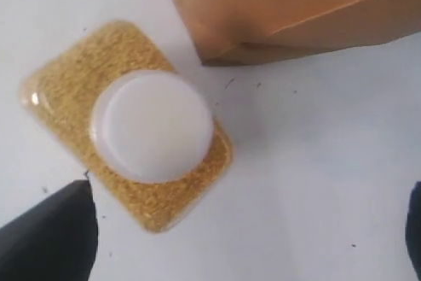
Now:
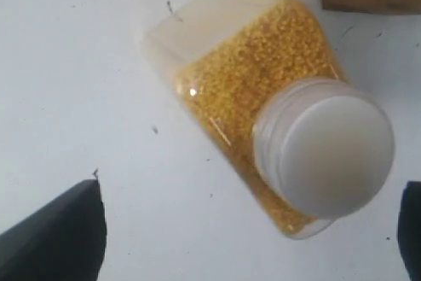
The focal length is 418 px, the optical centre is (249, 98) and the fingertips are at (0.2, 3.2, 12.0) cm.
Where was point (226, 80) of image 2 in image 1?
[67, 86]
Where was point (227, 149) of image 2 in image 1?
[77, 149]
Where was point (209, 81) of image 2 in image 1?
[51, 87]
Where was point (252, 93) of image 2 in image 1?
[93, 95]
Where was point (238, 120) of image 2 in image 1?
[82, 120]
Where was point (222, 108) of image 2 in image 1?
[66, 110]
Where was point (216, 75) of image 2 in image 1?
[58, 82]
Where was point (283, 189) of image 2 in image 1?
[117, 158]
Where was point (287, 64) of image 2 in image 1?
[123, 69]
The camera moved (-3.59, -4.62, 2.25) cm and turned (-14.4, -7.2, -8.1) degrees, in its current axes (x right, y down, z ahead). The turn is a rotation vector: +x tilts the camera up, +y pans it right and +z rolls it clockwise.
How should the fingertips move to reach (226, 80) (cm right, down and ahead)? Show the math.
In image 1: (67, 86)
Lens distortion: small
Without the rotation = (67, 86) rotated by (14.4, 7.2, 8.1) degrees = (131, -41)
Shift in y = -41 - 80 = -121 px
Pixels from centre = -41 - 98 = -139 px
Depth = (focal length * move down - pixels from centre * move ahead) / shift = (418 * (-4.62) - (-139) * 2.25) / (-121) = (-1931.16 - (-312.75)) / (-121) = -1618.41 / (-121) = 13.4 cm
Right of the camera = (x - centre x) * depth / focal length = (226 - 249) * 13.4 / 418 = -0.7 cm
Down from the camera = (y - centre y) * depth / focal length = (80 - 98) * 13.4 / 418 = -0.6 cm
From the fingertips = (right, down, depth) - fingertips = (-0.7, -0.6, 13.4) - (0.2, 3.2, 12.0) = (-0.9, -3.8, 1.4) cm
Between the fingers? no
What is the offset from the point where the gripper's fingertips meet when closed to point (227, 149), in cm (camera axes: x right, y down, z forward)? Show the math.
In image 1: (77, 149)
Lens distortion: small
Without the rotation = (77, 149) rotated by (14.4, 7.2, 8.1) degrees = (137, 23)
Shift in y = 23 - 149 = -126 px
Pixels from centre = 23 - 98 = -75 px
Depth = (focal length * move down - pixels from centre * move ahead) / shift = (418 * (-4.62) - (-75) * 2.25) / (-126) = (-1931.16 - (-168.75)) / (-126) = -1762.41 / (-126) = 14.0 cm
Right of the camera = (x - centre x) * depth / focal length = (227 - 249) * 14.0 / 418 = -0.7 cm
Down from the camera = (y - centre y) * depth / focal length = (149 - 98) * 14.0 / 418 = 1.7 cm
From the fingertips = (right, down, depth) - fingertips = (-0.7, 1.7, 14.0) - (0.2, 3.2, 12.0) = (-0.9, -1.5, 2.0) cm
Between the fingers? no
